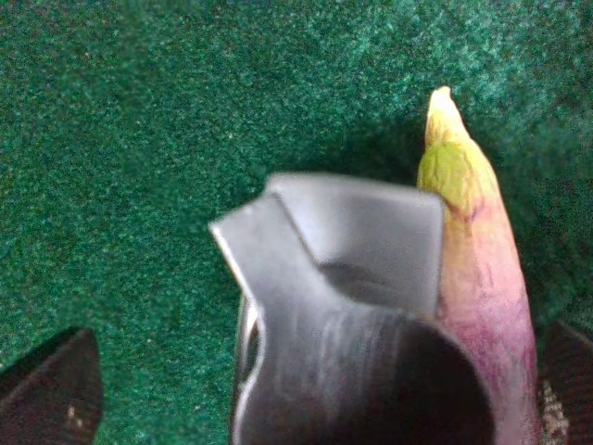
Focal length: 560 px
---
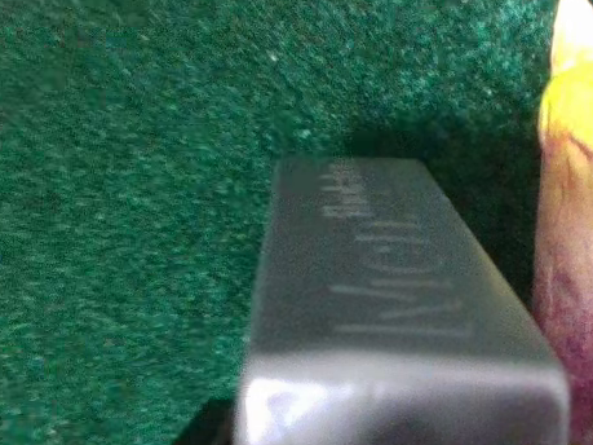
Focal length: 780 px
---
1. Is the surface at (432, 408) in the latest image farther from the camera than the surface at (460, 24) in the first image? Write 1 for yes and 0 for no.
0
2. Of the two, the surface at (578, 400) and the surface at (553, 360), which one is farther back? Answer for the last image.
surface at (578, 400)
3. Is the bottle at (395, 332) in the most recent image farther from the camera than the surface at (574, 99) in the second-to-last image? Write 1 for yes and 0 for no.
0
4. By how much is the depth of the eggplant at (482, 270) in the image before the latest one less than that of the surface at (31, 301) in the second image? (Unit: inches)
1.3
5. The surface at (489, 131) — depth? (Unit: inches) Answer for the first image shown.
6.9
